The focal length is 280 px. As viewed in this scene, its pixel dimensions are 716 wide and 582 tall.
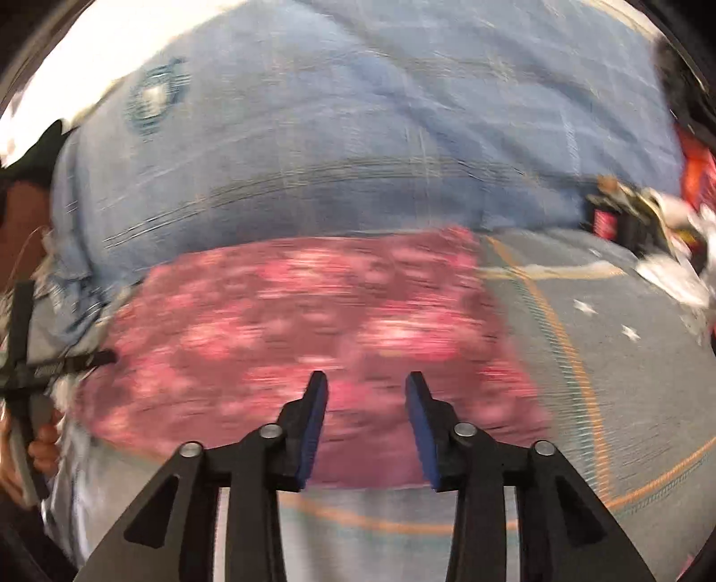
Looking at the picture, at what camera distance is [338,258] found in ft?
0.704

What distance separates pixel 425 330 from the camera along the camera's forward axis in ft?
0.509

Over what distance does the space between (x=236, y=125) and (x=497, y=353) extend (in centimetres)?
35.7

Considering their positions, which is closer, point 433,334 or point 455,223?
point 433,334

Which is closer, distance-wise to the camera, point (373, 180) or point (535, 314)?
point (535, 314)

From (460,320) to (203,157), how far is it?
1.152ft

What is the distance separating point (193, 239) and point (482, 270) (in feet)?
1.185

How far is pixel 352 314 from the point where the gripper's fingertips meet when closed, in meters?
0.053

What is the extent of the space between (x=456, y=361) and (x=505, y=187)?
0.244m

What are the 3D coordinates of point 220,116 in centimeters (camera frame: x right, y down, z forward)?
(-17.4, -23.4, 25.5)

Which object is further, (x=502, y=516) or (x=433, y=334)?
(x=433, y=334)

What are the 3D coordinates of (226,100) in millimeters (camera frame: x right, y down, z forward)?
(-165, -251, 245)

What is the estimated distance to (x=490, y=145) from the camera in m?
0.251

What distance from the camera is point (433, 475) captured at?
65mm

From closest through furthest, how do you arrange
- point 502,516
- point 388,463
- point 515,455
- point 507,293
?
point 502,516 < point 515,455 < point 388,463 < point 507,293

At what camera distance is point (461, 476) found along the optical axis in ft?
0.199

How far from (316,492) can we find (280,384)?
2.54 inches

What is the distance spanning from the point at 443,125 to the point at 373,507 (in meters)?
0.337

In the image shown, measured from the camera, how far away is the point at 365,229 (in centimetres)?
31.2

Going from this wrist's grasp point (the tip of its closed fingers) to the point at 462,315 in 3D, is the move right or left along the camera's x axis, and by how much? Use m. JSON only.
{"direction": "right", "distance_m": 0.061}

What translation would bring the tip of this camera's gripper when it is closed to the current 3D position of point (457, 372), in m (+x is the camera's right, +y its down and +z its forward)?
(0.049, -0.001, 0.005)

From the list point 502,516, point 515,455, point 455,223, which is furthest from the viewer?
point 455,223

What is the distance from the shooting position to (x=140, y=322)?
0.228 metres

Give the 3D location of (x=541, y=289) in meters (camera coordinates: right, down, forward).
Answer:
(0.149, -0.011, 0.191)

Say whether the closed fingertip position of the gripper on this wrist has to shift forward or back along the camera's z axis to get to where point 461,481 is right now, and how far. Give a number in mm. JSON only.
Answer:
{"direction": "back", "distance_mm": 69}

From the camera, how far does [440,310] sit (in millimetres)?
163

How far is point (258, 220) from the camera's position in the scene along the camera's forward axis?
314 millimetres
